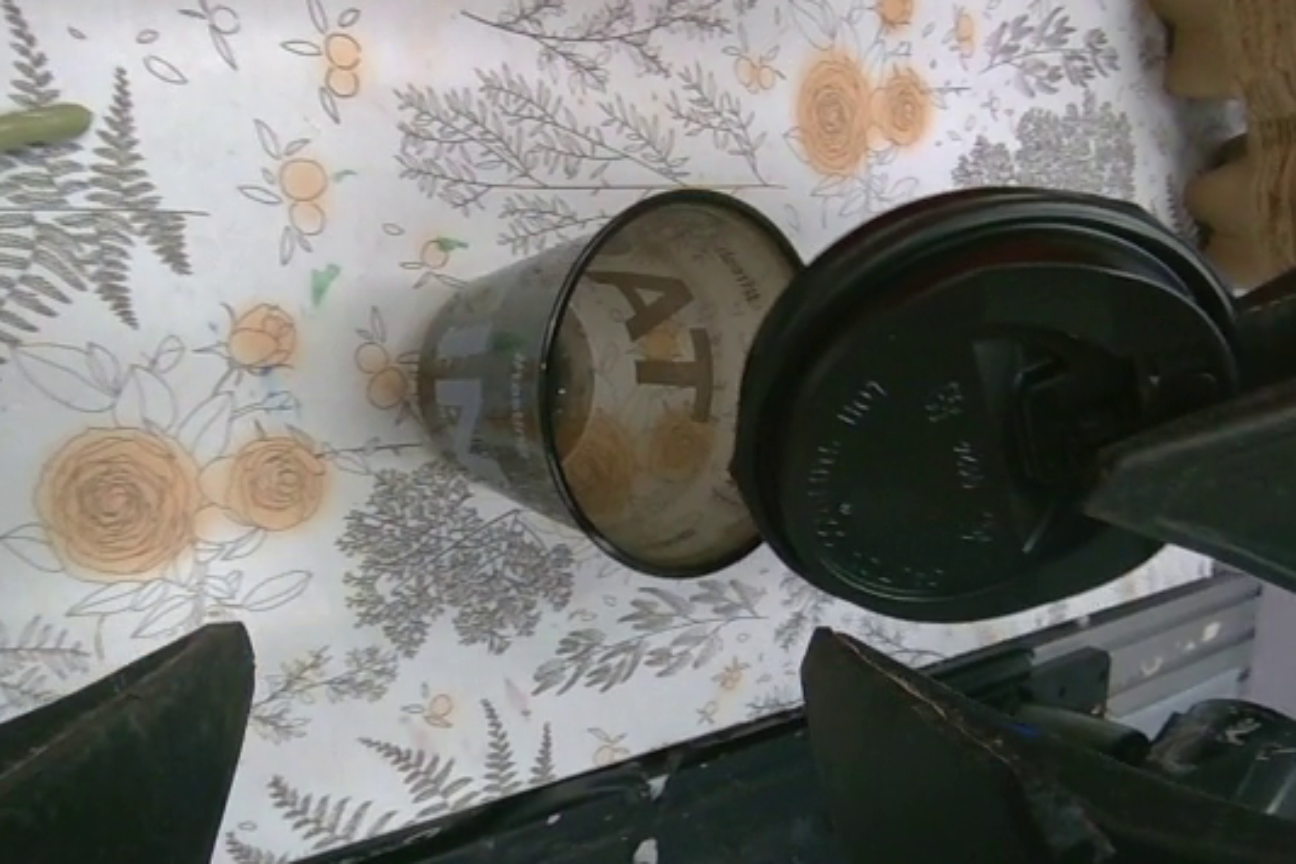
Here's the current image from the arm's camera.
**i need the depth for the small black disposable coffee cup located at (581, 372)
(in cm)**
It's roughly 31 cm from the lens.

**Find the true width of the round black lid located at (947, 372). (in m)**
Around 0.08 m across.

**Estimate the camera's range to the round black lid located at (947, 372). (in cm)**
Approximately 16 cm.

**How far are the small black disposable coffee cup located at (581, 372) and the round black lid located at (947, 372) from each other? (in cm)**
Looks like 17 cm.

